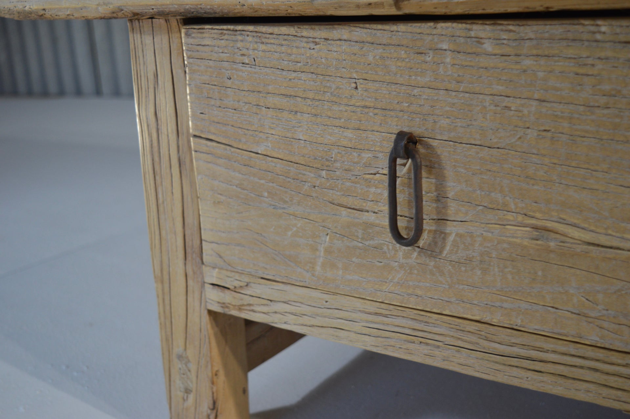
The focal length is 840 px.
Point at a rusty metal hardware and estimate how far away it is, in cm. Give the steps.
Location: (416, 166)
Edge pixels: (404, 131), (406, 245)
Size in the image = sqrt((406 - 404)^2 + (245 - 131)^2) = 114 px
True size ≈ 7.6 cm
Distance = focal length * true size / size in the image = 840 * 7.6 / 114 = 56.0 cm
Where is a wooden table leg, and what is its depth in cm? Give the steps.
Location: (179, 236)
Edge pixels: (147, 19), (210, 416)
Size in the image = sqrt((210 - 147)^2 + (416 - 19)^2) = 402 px
True size ≈ 33.4 cm
Distance = focal length * true size / size in the image = 840 * 33.4 / 402 = 69.8 cm
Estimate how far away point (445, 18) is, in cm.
54.6
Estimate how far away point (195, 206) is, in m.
0.673
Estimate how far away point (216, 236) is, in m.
0.670
